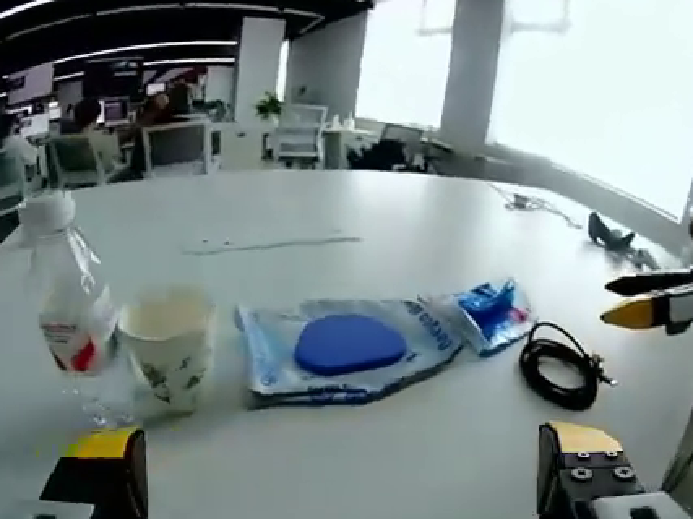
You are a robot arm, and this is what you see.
From the viewpoint of this photo, the surface at [52, 245] is 14 cm away.
Comparing the surface at [492, 458] and the surface at [133, 487], the smaller distance from the camera belongs to the surface at [133, 487].
For the surface at [525, 30] versus the surface at [570, 396], the deeper object is the surface at [525, 30].
In the real scene, the surface at [570, 396] and the surface at [52, 245] are separated by 45 cm, point to point.
Checking the surface at [450, 472] against the surface at [338, 188], the farther from the camera turns out to be the surface at [338, 188].
